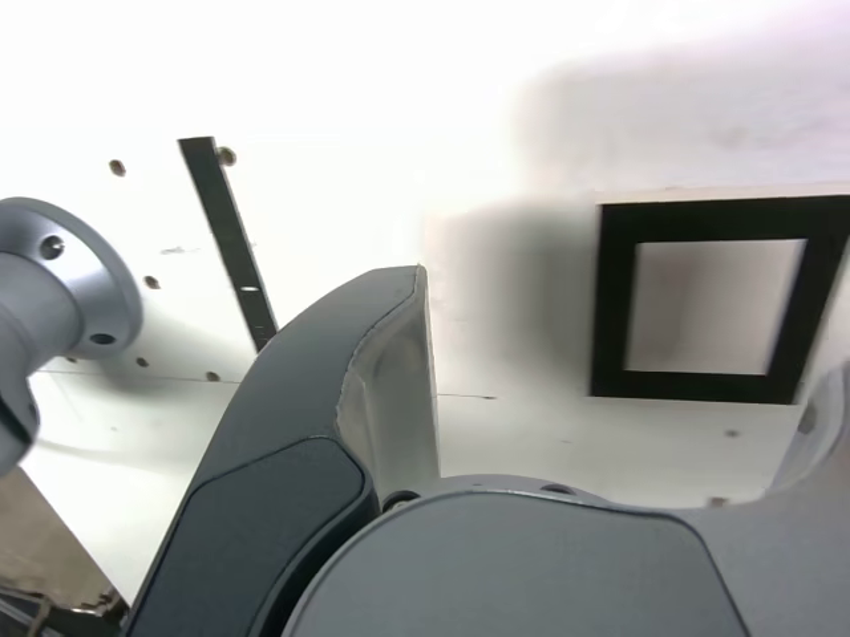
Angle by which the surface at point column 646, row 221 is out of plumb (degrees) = 89
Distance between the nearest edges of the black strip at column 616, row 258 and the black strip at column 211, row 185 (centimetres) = 17.2
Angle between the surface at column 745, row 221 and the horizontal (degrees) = 0
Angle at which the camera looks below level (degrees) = 54
